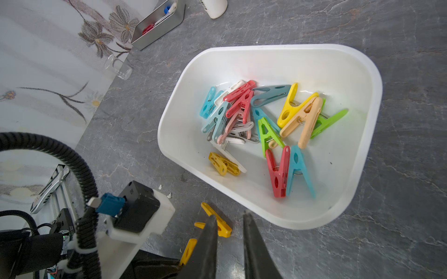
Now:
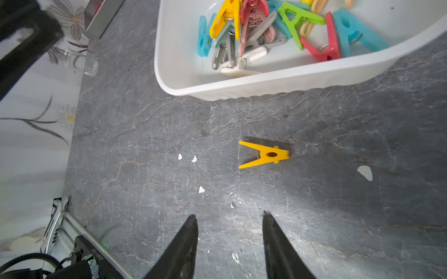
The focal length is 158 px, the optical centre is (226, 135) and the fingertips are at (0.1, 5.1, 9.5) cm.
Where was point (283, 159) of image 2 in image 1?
[223, 236]
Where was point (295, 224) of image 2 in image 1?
out of view
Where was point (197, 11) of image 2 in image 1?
[211, 81]
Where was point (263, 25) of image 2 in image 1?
[243, 128]
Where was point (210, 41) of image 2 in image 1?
[212, 108]
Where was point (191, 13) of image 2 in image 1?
[207, 81]
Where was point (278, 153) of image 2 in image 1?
[222, 229]
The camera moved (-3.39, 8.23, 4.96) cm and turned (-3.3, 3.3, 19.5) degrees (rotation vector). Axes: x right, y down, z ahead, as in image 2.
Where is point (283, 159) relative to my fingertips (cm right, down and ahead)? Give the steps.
Same point in image 1: (223, 236)
Lens distortion: small, but non-square pixels can throw off triangulation
Depth by eye ≈ 16.7 cm
Right of the camera = (x - centre x) * depth / focal length = (283 - 226) * 16.7 / 158 = 6.0 cm
Down from the camera = (y - centre y) * depth / focal length = (159 - 135) * 16.7 / 158 = 2.5 cm
Offset = (right, down, depth) - fingertips = (6.0, 2.5, 16.7) - (0.1, 5.1, 9.5) = (5.9, -2.6, 7.2) cm
If I closed now, would that point be between the fingertips? no
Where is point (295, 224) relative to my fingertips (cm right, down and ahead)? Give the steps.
Same point in image 1: out of view, so can't triangulate
Depth by eye ≈ 15.5 cm
Right of the camera ≈ 6.8 cm
Down from the camera ≈ 8.2 cm
Offset = (right, down, depth) - fingertips = (6.8, 8.2, 15.5) - (0.1, 5.1, 9.5) = (6.7, 3.1, 6.0) cm
If I closed now, would that point be between the fingertips? no
